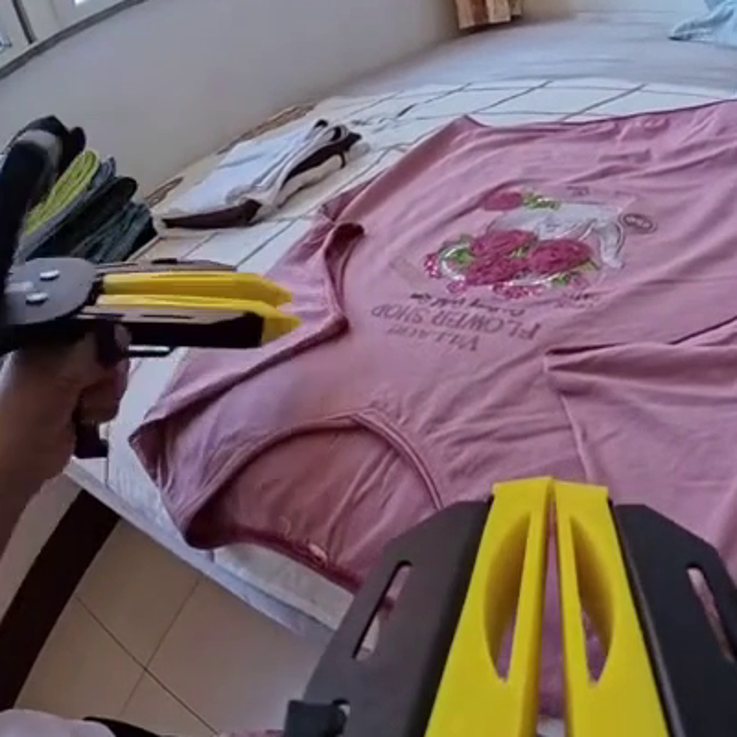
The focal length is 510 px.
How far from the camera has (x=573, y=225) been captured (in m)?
0.463

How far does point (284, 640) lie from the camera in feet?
3.267

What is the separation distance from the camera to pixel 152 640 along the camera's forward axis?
1.167m

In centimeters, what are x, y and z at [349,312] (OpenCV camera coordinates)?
(-1.8, -4.8, 46.6)

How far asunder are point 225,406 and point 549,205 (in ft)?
1.193

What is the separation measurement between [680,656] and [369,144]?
0.980 m

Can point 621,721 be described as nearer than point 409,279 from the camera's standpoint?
Yes

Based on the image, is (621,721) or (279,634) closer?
(621,721)

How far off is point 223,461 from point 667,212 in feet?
1.472

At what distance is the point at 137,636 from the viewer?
1.199m

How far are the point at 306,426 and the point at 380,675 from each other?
303 mm

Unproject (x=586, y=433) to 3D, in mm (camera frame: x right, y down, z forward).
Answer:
(121, 33, 272)

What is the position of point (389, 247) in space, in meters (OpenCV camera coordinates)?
(0.017, -0.121, 0.539)

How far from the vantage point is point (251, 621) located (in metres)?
1.065

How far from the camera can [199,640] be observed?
109.6cm

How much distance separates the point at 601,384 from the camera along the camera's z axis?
0.287 metres

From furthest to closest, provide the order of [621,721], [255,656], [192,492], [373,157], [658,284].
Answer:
[255,656] → [373,157] → [192,492] → [658,284] → [621,721]

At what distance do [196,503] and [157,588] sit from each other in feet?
3.502

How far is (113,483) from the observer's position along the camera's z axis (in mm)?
565

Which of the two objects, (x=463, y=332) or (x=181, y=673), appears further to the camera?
(x=181, y=673)

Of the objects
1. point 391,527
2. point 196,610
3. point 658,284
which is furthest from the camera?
point 196,610

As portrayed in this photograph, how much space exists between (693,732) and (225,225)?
88.8 centimetres

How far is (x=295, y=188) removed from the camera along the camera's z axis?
2.735 ft
